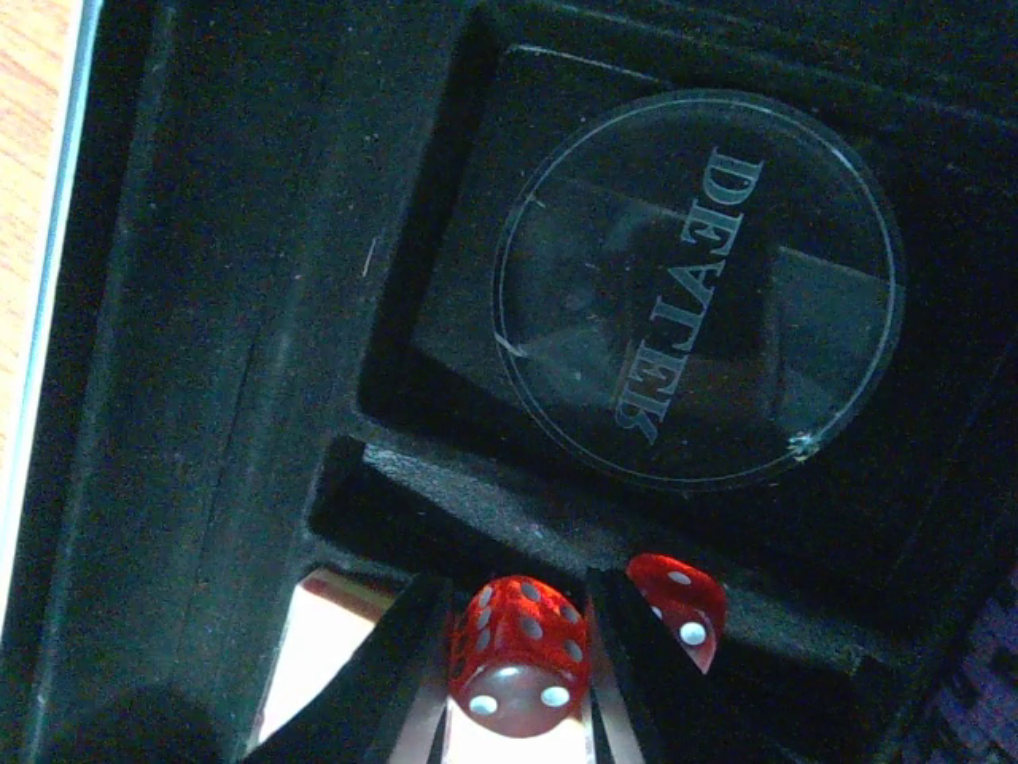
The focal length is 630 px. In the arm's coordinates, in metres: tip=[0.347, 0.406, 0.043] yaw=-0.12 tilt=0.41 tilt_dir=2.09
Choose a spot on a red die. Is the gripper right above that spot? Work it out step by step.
Red die: at (684, 596)
Where the gripper would land: (516, 602)
Gap right in the image ≈ 0.025 m
Gap up in the image ≈ 0.001 m
Image right, in the arm's axes = (cos(yaw), sin(yaw)) = (cos(-0.12), sin(-0.12)) = (0.993, -0.120)
Image up, in the arm's axes = (-sin(yaw), cos(yaw)) = (0.120, 0.993)
Move = gap right · image right + gap up · image up = 0.025 · (0.993, -0.120) + 0.001 · (0.120, 0.993) = (0.025, -0.002) m
New position = tip + move = (0.347, 0.406) + (0.025, -0.002) = (0.372, 0.404) m
Length of the move = √(0.025² + (-0.002)²) = 0.025 m
Lined up (within 0.02 m)? 0.025 ≥ 0.02, so no
